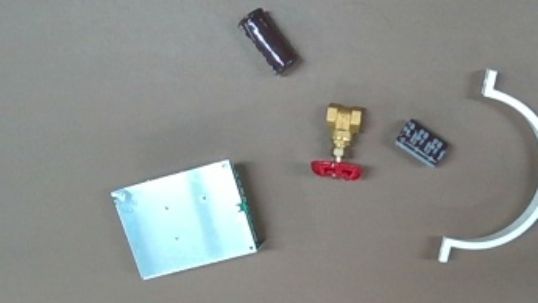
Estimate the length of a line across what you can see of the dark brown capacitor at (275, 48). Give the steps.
Physical size ~ 6.4 cm
Opposite edges: (250, 14), (290, 68)
Size in the image = sqrt((290 - 250)**2 + (68 - 14)**2) = 67 px
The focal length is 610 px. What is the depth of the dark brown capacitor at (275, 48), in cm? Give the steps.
Distance = focal length * physical size / size in the image = 610 * 6.4 / 67 = 58.3 cm
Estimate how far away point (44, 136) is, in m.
0.646
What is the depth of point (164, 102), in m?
0.630
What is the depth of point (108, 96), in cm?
63.2
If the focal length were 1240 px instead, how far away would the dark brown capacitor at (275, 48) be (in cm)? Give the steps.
Distance = focal length * physical size / size in the image = 1240 * 6.4 / 67 = 118.4 cm
